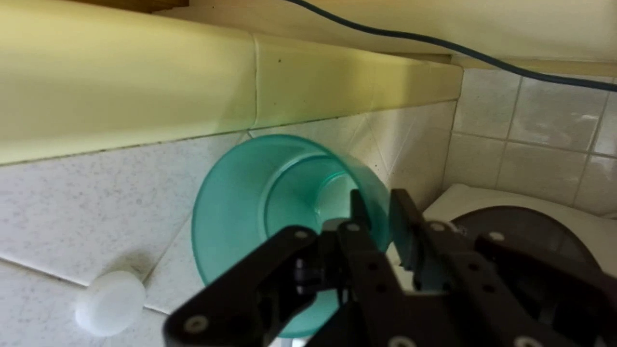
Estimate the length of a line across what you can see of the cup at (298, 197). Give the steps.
True span ≈ 10.2 cm
Opposite edges: (192, 218), (381, 182)
Span in pixels = √((381 - 192)² + (218 - 182)²) = 192 px
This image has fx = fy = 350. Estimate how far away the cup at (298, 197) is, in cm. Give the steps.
Depth = focal length · true span / span in pixels = 350 · 10.2 / 192 = 18.6 cm
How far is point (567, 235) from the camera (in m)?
0.433
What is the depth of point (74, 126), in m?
0.128
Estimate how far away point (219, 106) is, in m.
0.178
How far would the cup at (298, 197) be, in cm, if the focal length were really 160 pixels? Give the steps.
Depth = focal length · true span / span in pixels = 160 · 10.2 / 192 = 8.5 cm
